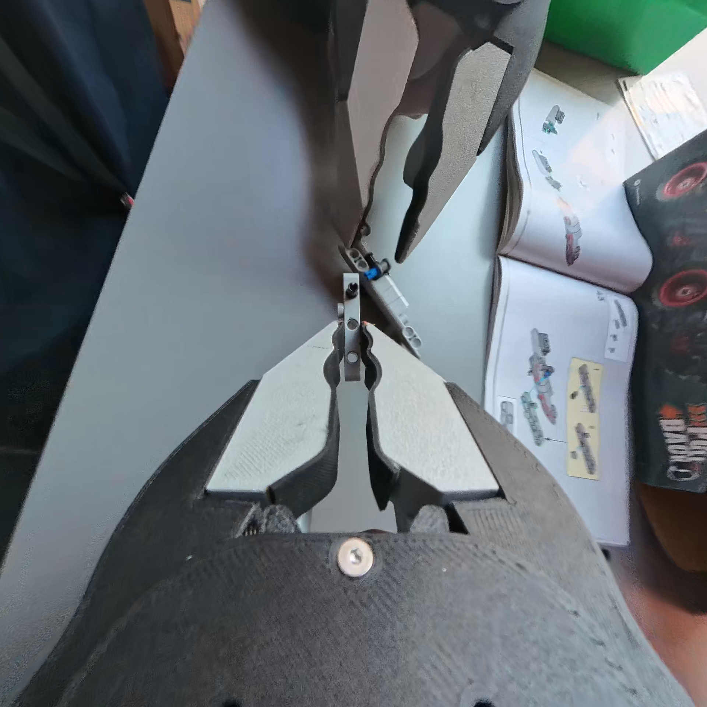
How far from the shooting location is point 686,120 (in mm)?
312

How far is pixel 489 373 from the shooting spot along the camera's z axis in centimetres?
20.9

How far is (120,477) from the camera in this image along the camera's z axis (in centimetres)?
15.0

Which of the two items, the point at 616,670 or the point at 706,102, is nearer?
the point at 616,670

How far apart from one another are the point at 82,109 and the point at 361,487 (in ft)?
0.883

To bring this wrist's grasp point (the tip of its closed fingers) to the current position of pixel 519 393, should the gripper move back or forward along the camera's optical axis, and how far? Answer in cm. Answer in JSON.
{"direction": "forward", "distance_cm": 6.0}

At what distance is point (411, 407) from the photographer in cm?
8.6

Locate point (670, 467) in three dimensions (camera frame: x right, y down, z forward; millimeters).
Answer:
(219, 79, 205)

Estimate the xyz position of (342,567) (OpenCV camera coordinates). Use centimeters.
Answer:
(-0.2, 3.6, 5.0)

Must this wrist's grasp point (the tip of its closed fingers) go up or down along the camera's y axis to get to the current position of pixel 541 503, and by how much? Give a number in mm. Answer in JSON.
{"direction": "down", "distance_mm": 45}

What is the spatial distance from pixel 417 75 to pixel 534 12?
0.055 meters

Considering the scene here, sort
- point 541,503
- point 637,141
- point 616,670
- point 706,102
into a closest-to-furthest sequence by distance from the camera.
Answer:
point 616,670, point 541,503, point 637,141, point 706,102

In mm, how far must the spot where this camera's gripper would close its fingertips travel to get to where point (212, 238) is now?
106

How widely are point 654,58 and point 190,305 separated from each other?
47.8 cm

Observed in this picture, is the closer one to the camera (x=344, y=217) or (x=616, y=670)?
(x=616, y=670)

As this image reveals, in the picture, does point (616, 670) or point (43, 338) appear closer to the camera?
point (616, 670)

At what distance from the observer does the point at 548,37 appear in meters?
0.276

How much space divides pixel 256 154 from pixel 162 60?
3.276 ft

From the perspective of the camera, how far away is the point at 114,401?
15.4 cm

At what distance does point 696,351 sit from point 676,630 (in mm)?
203

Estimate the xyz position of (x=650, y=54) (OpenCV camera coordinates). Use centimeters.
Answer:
(28.4, -28.6, 28.4)

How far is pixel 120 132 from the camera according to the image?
18.7 cm

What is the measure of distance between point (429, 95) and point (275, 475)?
21.3cm

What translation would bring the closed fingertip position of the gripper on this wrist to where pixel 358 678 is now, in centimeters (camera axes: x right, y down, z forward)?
(0.1, 5.6, -11.5)

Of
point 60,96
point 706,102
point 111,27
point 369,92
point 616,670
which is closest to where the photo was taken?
point 616,670

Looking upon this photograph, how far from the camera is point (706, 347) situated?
0.199m

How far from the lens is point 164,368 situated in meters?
0.163
